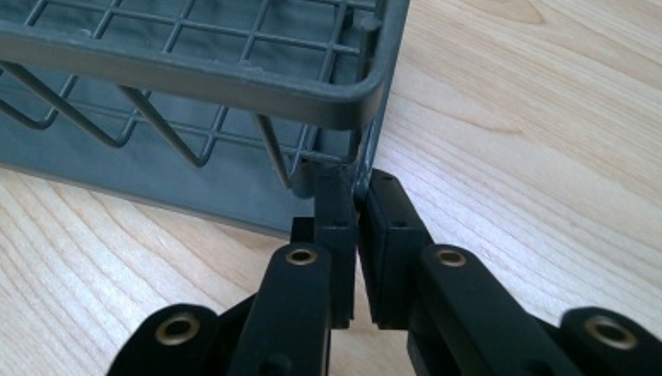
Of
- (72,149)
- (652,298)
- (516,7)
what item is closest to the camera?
(652,298)

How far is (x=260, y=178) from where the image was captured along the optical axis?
157 millimetres

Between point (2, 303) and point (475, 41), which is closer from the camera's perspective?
point (2, 303)

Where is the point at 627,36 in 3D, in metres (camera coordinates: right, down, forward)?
(0.141, -0.072, 0.179)

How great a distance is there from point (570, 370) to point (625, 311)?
120mm

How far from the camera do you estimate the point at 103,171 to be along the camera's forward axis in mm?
157

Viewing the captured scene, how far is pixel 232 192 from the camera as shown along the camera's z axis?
0.502ft

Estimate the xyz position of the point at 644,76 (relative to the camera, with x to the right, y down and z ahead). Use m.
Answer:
(0.143, -0.051, 0.172)

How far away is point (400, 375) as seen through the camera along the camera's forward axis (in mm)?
131

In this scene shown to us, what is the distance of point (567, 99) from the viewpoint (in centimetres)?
16.8

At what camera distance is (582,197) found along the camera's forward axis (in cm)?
15.2

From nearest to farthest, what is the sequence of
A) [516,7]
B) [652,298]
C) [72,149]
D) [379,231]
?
[379,231]
[652,298]
[72,149]
[516,7]

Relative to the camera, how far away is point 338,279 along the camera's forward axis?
0.252ft

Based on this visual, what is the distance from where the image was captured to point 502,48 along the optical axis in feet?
0.582

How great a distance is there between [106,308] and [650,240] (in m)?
0.212

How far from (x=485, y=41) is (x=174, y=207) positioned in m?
0.161

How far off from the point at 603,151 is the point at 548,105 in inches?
1.15

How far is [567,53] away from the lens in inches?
6.93

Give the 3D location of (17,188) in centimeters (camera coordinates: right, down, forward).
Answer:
(-13.5, 0.0, 15.6)

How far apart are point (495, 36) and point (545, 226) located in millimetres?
94

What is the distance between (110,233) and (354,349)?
0.107m

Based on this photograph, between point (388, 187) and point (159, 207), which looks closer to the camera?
point (388, 187)

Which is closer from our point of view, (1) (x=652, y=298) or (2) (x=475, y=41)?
(1) (x=652, y=298)
